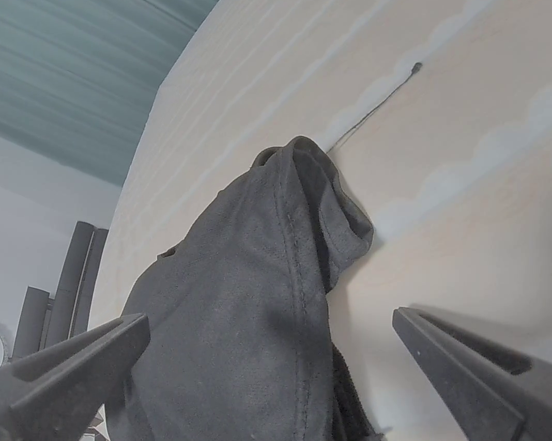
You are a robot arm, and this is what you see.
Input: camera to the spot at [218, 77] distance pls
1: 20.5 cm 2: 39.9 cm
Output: 2
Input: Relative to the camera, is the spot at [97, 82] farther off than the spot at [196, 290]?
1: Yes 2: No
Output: 1
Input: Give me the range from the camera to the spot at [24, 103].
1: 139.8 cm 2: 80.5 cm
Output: 1
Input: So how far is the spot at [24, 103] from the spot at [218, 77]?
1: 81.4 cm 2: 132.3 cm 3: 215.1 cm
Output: 3
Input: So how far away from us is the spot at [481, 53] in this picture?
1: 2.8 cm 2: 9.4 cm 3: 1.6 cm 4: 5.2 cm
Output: 2
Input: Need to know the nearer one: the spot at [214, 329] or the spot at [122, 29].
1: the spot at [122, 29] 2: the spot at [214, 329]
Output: 2
